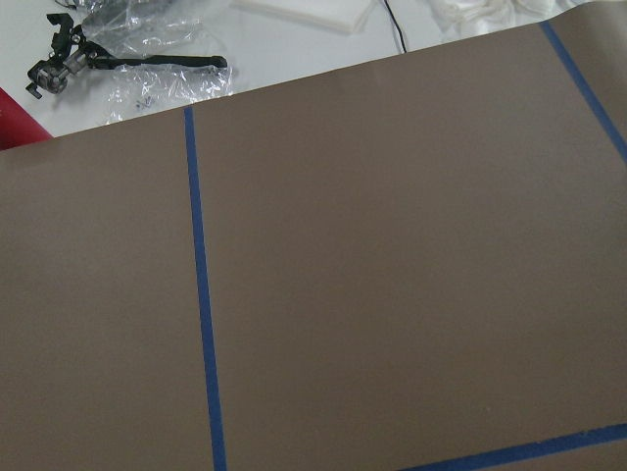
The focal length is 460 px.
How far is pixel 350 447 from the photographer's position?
34.5 cm

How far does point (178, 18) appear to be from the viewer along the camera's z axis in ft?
2.30

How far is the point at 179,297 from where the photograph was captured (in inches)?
16.30

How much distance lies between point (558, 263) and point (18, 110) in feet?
2.03

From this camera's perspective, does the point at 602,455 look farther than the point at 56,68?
No

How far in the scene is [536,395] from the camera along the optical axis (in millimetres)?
342

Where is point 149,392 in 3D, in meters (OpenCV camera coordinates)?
(-0.138, 0.130, 0.383)

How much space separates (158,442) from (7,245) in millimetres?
263

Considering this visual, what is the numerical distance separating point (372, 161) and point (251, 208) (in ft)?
0.42

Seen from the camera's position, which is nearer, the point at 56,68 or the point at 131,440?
the point at 131,440

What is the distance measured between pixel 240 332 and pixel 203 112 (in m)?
0.25

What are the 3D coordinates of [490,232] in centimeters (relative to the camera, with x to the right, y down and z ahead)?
(15.5, -0.5, 39.9)

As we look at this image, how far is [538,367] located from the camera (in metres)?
0.35

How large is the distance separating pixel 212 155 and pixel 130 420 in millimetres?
260

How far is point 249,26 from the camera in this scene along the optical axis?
0.69 meters

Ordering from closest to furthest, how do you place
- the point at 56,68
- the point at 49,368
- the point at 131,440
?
the point at 131,440
the point at 49,368
the point at 56,68

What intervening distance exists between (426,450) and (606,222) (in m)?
0.24

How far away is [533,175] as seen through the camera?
416mm

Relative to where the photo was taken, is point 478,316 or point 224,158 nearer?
point 478,316

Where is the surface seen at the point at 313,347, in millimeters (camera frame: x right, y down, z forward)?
(0, 91, 379)

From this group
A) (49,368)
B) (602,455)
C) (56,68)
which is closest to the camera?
(602,455)

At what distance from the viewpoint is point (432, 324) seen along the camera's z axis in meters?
0.37

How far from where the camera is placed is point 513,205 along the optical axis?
40.6 centimetres
